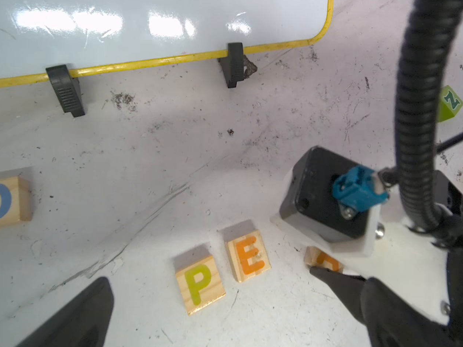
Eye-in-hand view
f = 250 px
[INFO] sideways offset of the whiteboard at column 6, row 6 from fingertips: 15.6 centimetres left
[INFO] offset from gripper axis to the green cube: 25.4 centimetres right; 0.2 centimetres up
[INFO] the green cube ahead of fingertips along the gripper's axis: 22.9 centimetres
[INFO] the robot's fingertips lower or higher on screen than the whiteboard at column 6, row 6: lower
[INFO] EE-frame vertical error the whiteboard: 9.5 centimetres up
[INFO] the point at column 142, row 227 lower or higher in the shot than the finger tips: higher
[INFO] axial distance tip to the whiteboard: 12.7 centimetres
